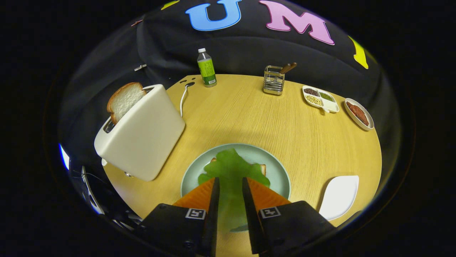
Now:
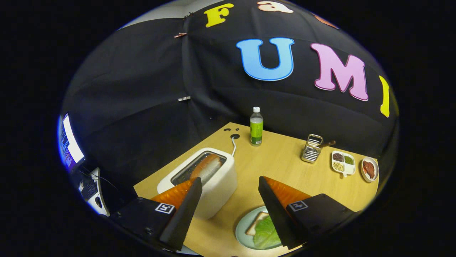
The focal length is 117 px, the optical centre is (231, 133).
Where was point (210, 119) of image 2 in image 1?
[169, 79]
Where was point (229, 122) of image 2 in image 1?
[186, 76]
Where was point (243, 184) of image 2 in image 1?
[194, 123]
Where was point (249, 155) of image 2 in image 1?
[202, 95]
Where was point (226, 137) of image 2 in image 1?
[180, 87]
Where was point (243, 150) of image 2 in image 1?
[196, 92]
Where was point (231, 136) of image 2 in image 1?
[186, 85]
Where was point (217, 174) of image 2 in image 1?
[142, 100]
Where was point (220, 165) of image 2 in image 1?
[148, 92]
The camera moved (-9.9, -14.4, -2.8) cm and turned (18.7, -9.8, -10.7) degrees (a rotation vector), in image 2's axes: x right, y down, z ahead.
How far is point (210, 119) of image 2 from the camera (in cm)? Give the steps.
Same point in image 1: (169, 79)
Lens distortion: too large to triangulate
Depth ≈ 97.3 cm
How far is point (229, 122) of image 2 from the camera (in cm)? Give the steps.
Same point in image 1: (186, 76)
Lens distortion: too large to triangulate
Depth ≈ 87.4 cm
